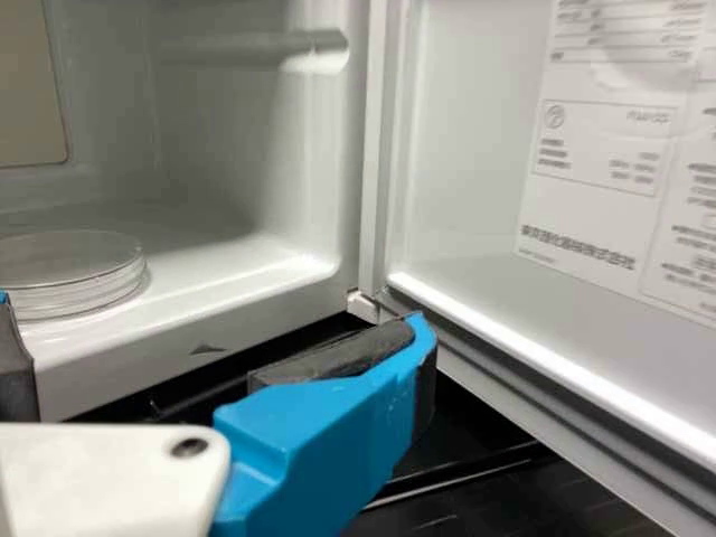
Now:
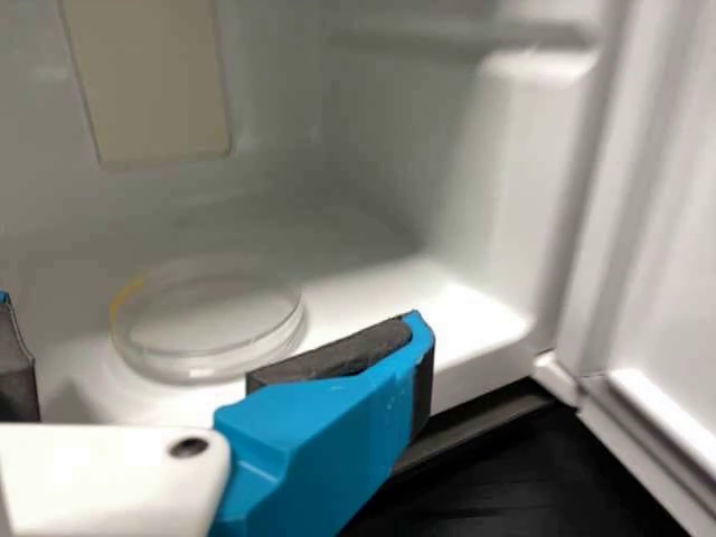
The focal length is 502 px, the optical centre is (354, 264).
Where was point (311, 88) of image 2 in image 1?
[149, 106]
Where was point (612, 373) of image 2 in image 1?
[388, 276]
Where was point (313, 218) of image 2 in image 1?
[157, 216]
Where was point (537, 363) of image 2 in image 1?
[348, 298]
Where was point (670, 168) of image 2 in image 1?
[399, 118]
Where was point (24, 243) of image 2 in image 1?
out of view
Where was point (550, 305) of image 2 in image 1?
[351, 247]
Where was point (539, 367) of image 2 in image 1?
[351, 301]
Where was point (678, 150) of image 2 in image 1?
[401, 104]
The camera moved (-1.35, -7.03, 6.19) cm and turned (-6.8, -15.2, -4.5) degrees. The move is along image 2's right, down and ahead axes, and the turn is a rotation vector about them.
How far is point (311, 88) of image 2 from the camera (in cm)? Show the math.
Match in image 1: (149, 106)
Lens distortion: small
Corrected for the turn = (149, 106) rotated by (6.8, 15.2, 4.5) degrees = (301, 40)
Disparity in y = 40 - 88 = -48 px
Pixels from centre = 40 - 264 = -224 px
Depth = (focal length * move down - pixels from centre * move ahead) / disparity = (502 * (-7.03) - (-224) * 6.19) / (-48) = (-3529.06 - (-1386.56)) / (-48) = -2142.5 / (-48) = 44.6 cm
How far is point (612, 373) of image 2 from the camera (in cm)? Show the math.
Match in image 1: (388, 276)
Lens distortion: small
Corrected for the turn = (388, 276) rotated by (6.8, 15.2, 4.5) degrees = (529, 223)
Disparity in y = 223 - 373 = -150 px
Pixels from centre = 223 - 264 = -41 px
Depth = (focal length * move down - pixels from centre * move ahead) / disparity = (502 * (-7.03) - (-41) * 6.19) / (-150) = (-3529.06 - (-253.79)) / (-150) = -3275.27 / (-150) = 21.8 cm
